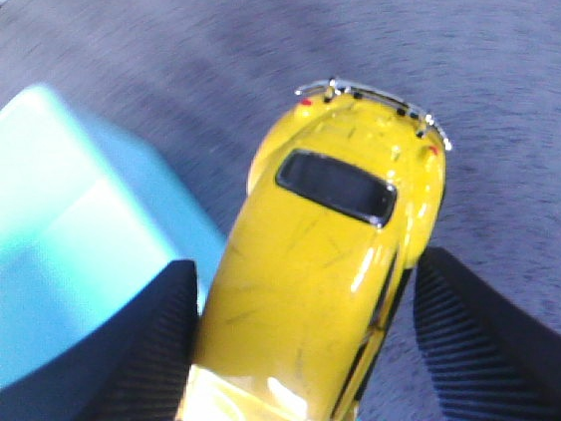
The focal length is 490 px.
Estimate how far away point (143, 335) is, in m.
0.08
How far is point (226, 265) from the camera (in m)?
0.10
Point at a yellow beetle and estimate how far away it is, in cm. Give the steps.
Position in the image: (329, 236)
Edge pixels: (229, 238), (400, 294)
Apparent size = √((400 - 229)² + (294 - 238)²) = 180 px
Real size ≈ 3.8 cm
Distance = focal length · real size / apparent size = 490 · 3.8 / 180 = 10.3 cm
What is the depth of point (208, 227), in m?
0.33
